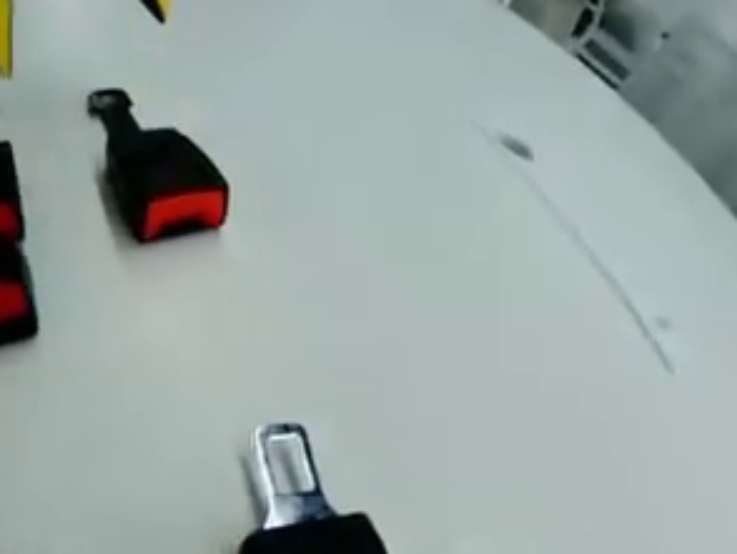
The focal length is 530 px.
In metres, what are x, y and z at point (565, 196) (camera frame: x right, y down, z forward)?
(0.189, -0.078, 0.476)

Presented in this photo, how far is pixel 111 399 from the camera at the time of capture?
18.8 centimetres

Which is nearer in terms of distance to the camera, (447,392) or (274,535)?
(274,535)

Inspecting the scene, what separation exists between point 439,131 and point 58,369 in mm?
368

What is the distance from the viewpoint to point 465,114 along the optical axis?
0.504m

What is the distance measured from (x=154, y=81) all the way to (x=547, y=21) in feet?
16.505

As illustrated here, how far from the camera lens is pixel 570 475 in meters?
0.260

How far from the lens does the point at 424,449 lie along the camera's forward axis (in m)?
0.232

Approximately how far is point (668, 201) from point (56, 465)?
733 millimetres

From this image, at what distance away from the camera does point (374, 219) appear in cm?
33.0

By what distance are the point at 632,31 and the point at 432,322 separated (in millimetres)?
2877

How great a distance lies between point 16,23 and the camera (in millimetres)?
373

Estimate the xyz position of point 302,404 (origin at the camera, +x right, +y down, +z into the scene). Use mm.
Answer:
(-28, 55, 222)

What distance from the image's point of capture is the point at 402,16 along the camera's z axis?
0.689 m

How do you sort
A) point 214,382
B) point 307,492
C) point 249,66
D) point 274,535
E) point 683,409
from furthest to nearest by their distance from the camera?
point 249,66, point 683,409, point 214,382, point 307,492, point 274,535

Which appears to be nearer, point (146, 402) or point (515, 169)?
point (146, 402)

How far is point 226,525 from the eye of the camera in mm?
175

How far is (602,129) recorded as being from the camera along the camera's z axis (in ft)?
2.292

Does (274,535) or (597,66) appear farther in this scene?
(597,66)

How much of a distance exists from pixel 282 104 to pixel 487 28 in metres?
0.599

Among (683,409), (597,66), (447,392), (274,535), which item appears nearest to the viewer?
(274,535)

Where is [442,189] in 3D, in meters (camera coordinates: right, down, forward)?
(0.056, -0.065, 0.389)

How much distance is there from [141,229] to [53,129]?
0.405 ft
